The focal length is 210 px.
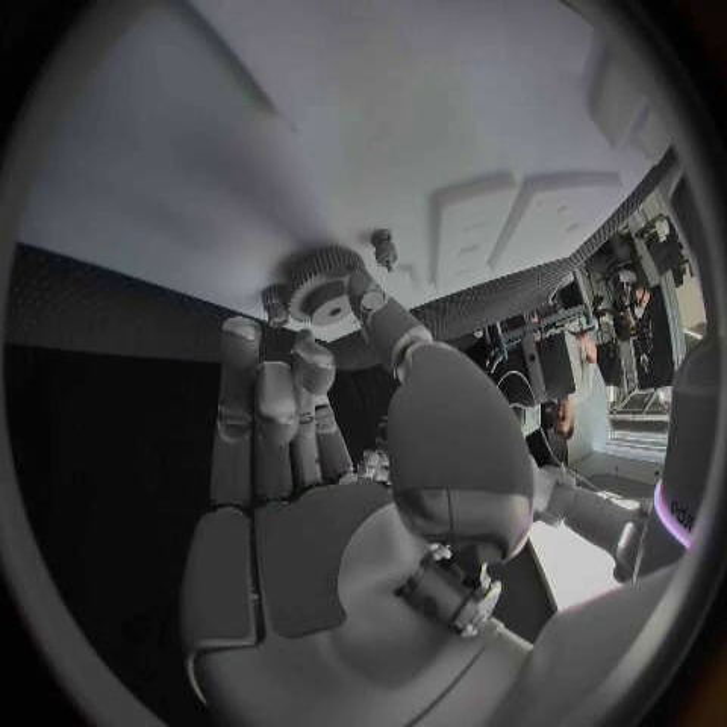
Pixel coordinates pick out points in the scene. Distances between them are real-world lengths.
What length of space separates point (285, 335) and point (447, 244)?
7.73 inches

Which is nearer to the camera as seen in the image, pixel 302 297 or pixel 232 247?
pixel 232 247

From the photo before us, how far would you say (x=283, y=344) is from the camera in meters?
0.278

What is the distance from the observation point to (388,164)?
74 millimetres

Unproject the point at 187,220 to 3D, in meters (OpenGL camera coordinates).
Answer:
(-0.076, 0.051, -0.064)

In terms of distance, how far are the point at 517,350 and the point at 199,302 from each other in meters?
1.507

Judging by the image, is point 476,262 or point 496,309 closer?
point 476,262

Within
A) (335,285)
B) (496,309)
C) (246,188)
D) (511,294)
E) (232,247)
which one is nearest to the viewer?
(246,188)

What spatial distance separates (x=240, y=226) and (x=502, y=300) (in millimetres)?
436

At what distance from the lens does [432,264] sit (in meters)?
0.167

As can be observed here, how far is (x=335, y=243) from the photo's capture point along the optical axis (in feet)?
0.382

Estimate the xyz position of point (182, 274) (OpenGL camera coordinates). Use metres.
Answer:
(-0.103, 0.041, -0.090)

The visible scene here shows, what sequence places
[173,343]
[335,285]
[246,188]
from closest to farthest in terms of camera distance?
[246,188]
[335,285]
[173,343]

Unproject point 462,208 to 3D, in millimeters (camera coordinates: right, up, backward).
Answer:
(60, 71, -96)

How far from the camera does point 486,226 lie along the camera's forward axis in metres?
0.113

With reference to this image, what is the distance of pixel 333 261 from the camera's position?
11.5 centimetres

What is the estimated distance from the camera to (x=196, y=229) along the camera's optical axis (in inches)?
2.79

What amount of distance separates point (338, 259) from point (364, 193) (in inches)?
1.44

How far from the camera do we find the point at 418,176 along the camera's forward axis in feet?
0.267

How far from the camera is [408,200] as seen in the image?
0.096 m

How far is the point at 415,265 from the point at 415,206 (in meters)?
0.065

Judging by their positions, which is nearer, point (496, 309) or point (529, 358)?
point (496, 309)

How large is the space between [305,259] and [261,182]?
0.056 meters
